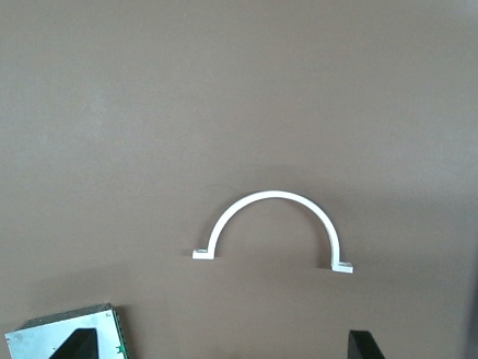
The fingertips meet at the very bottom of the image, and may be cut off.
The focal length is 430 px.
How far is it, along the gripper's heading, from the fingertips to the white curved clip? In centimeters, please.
approx. 35.6 cm
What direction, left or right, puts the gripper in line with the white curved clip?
right
